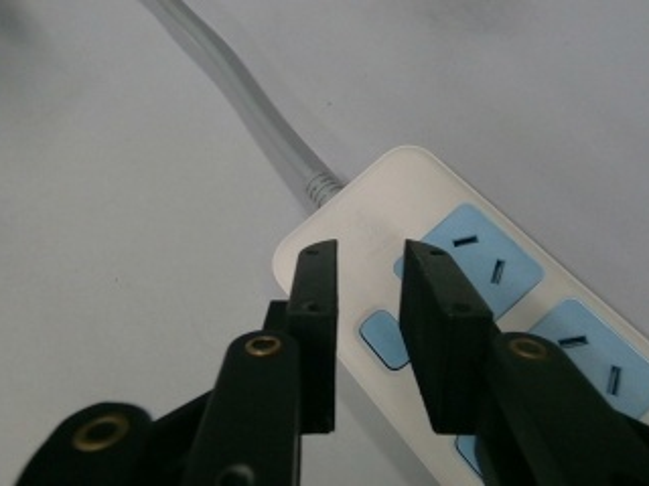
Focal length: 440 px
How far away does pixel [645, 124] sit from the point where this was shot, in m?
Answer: 0.169 m.
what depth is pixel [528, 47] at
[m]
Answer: 0.191 m.
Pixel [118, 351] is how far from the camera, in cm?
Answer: 18.7 cm.
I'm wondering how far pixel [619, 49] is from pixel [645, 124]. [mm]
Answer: 37 mm.
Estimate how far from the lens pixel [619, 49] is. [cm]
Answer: 18.1 cm.
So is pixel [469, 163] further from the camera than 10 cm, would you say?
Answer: Yes.
